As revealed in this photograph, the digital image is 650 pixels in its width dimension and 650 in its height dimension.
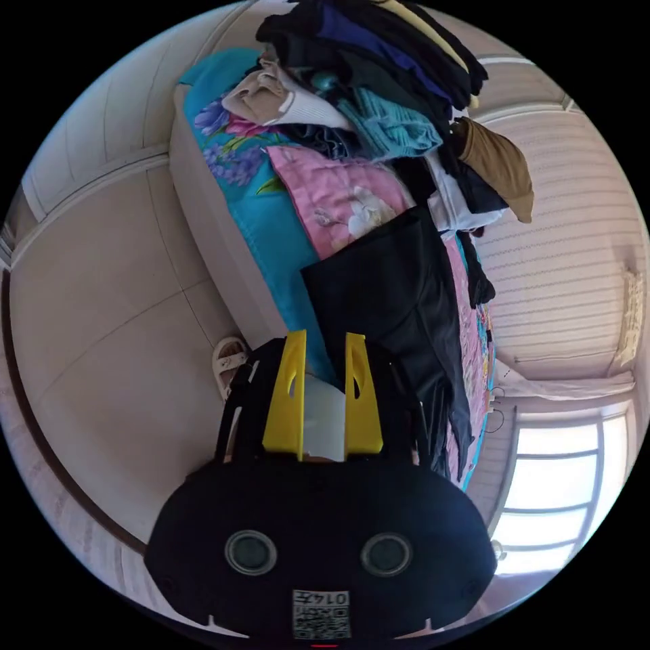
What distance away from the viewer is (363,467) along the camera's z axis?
1.93 inches

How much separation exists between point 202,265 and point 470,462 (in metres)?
1.559

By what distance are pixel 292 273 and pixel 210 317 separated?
465 millimetres

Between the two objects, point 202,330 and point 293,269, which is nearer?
point 293,269

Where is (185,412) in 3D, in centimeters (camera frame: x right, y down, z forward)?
(-43.2, 24.5, 45.1)

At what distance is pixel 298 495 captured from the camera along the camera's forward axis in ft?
0.136

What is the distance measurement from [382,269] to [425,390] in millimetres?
201

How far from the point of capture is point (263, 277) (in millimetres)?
202

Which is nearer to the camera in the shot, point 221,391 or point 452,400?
point 452,400

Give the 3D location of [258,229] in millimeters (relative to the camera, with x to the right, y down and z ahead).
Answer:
(-75, -113, 184)

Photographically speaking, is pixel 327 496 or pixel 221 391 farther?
pixel 221 391

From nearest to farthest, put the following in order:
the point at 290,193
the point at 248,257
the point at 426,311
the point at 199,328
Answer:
the point at 290,193 → the point at 248,257 → the point at 426,311 → the point at 199,328

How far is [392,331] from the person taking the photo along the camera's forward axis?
8.95 inches

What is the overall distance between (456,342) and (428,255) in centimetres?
19.8

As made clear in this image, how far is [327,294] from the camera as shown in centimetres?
18.1

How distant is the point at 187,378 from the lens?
0.471 m

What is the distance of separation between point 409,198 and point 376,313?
0.968 feet

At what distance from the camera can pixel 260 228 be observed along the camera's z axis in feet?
0.603

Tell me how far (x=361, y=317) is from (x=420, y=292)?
0.368 feet

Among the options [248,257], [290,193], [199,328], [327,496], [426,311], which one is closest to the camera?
[327,496]

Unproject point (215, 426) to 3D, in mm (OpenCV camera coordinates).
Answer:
(-358, 304, 504)

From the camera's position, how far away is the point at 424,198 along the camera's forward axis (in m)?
0.307

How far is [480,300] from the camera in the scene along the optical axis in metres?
0.798
